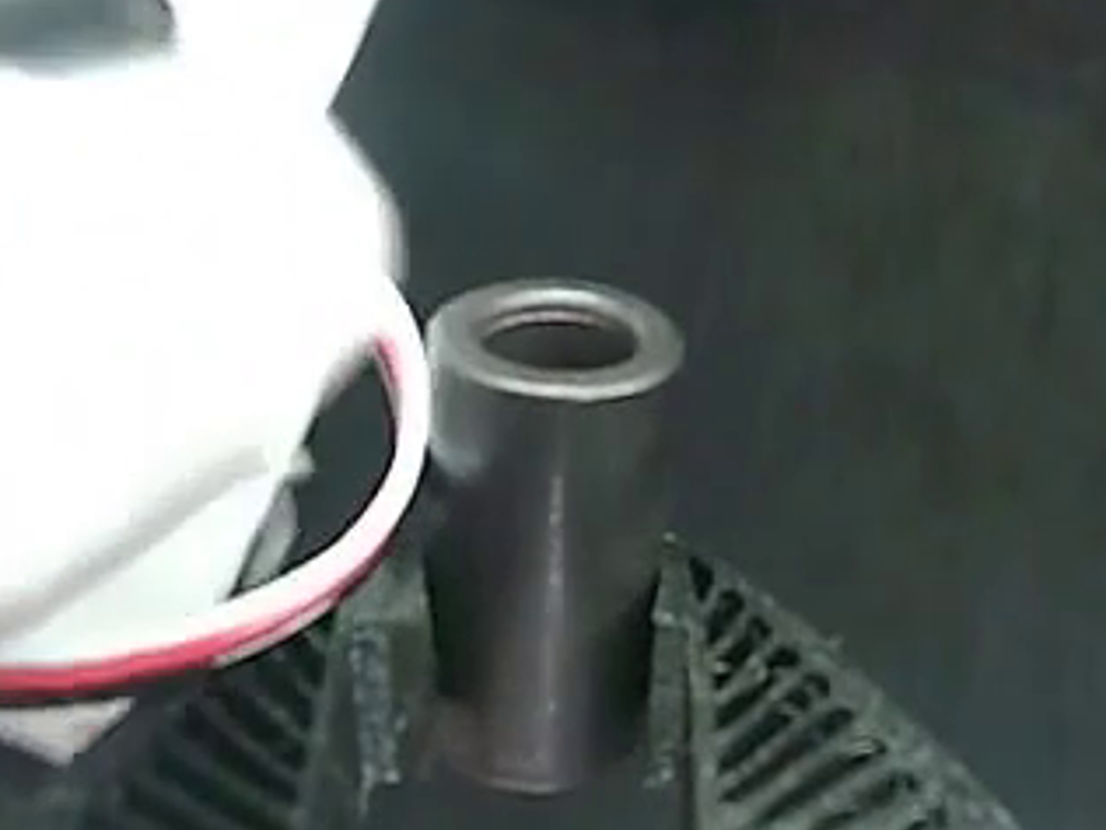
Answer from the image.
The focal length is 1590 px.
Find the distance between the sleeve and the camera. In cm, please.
11.9cm
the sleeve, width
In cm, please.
1.9cm
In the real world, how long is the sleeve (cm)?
4.2cm
